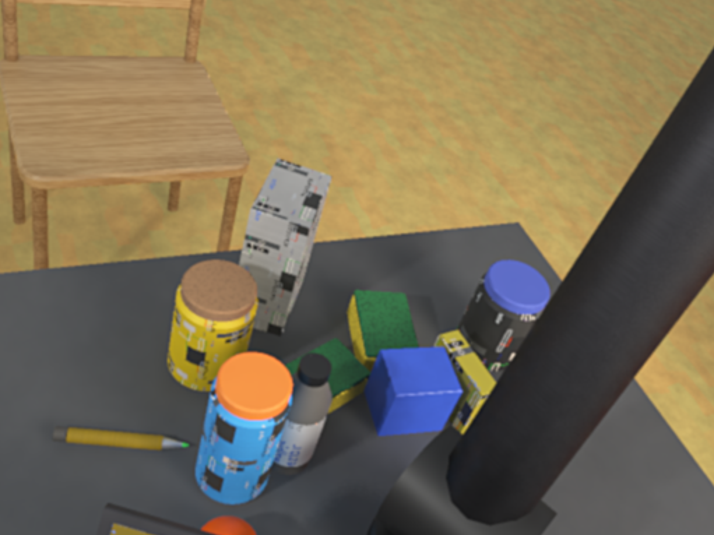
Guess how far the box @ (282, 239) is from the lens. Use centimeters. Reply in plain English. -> 83.6 cm.
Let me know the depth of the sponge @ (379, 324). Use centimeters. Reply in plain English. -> About 93.0 cm.
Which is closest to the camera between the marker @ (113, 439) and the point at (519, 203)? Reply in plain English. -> The marker @ (113, 439) is closer.
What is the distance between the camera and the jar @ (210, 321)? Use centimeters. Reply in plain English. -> Estimated at 78.0 cm.
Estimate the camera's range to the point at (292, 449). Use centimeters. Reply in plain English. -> It's 77.5 cm away.
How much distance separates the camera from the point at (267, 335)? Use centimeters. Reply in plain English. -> I'd say 93.0 cm.
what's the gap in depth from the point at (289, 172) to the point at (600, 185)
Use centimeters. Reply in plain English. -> Just about 192.9 cm.
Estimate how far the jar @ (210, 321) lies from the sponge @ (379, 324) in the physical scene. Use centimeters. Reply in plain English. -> Estimated: 22.6 cm.
